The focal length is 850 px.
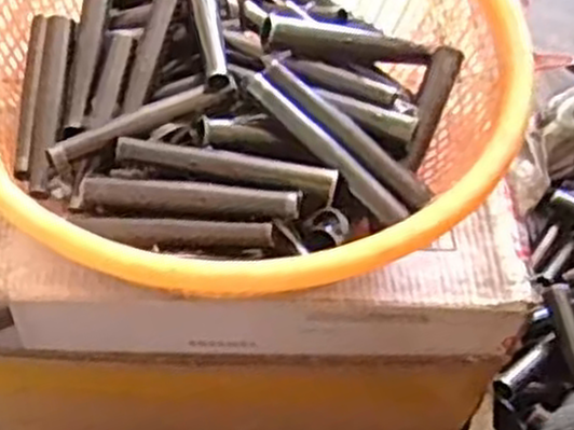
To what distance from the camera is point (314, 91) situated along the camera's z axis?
0.628 meters

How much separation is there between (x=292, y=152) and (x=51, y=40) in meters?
0.206

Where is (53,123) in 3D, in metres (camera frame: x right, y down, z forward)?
(-0.175, -0.068, 0.620)

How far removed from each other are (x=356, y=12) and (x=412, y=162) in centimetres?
17.3

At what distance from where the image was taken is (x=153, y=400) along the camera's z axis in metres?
0.837

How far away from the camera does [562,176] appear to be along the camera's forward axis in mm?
1053

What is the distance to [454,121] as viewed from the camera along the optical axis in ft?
2.212

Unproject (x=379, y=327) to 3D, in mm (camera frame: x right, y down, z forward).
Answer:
(67, 87, 663)

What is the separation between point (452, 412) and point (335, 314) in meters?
0.251

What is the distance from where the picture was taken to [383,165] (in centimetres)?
61.5

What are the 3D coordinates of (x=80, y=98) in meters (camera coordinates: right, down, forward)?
(-0.156, -0.087, 0.628)

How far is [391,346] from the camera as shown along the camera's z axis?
672mm

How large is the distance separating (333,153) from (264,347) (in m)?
0.168

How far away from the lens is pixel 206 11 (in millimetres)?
654

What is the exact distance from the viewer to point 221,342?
671 mm

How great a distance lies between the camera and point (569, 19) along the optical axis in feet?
4.177

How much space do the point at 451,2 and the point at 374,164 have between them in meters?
0.170

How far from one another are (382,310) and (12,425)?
41.4cm
